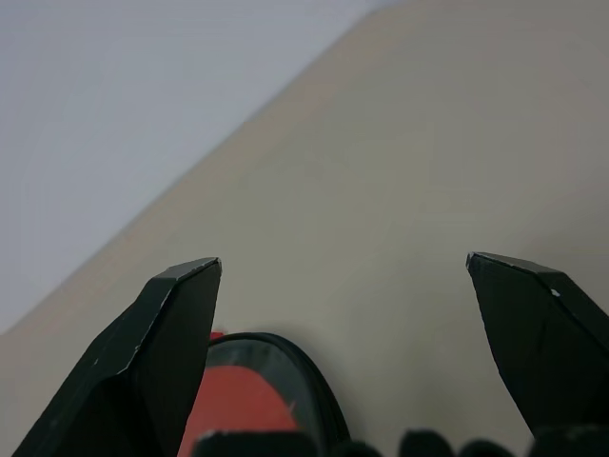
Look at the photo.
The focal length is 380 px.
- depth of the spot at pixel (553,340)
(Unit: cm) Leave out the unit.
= 6.8
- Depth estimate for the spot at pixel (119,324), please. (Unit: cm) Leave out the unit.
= 6.4
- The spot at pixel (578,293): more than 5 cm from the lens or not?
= Yes
